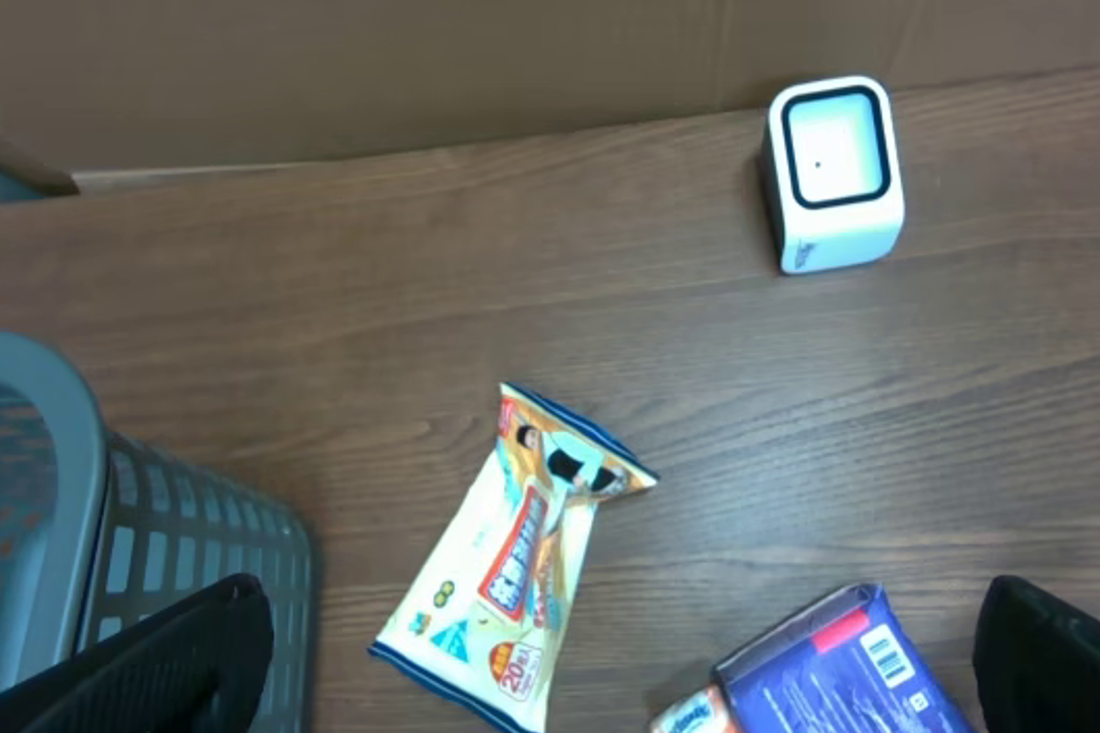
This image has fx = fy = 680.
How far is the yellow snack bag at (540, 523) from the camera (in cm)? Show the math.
Real span ≈ 21.0 cm
Endpoints: (453, 698), (591, 423)
Apparent span = √((591 − 453)² + (698 − 423)²) = 308 px
Distance from the camera = focal length × real span ÷ apparent span = 680 × 21.0 ÷ 308 = 46.4 cm
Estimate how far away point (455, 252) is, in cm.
58.7
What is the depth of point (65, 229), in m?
0.63
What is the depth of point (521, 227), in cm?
58.8
